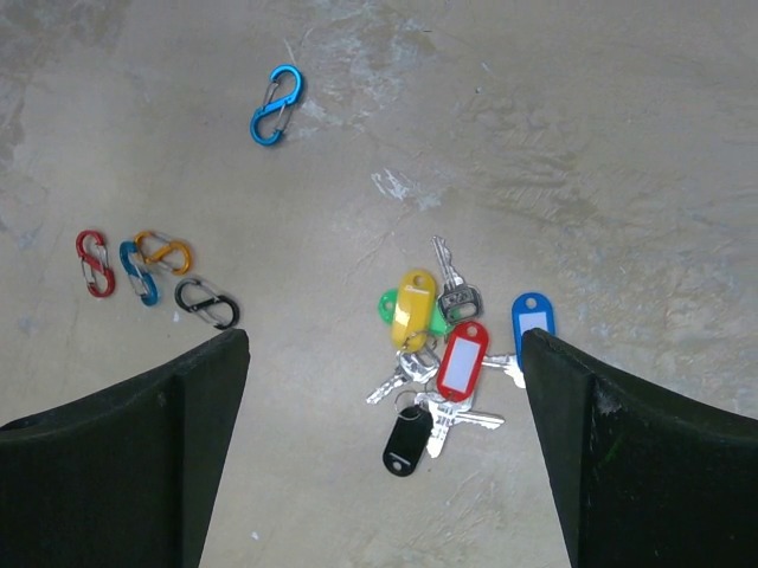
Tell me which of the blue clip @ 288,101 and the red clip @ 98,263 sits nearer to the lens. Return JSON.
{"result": "blue clip"}
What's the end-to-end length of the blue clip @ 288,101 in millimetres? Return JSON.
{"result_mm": 52}
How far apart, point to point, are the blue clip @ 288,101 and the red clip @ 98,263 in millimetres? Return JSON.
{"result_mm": 192}
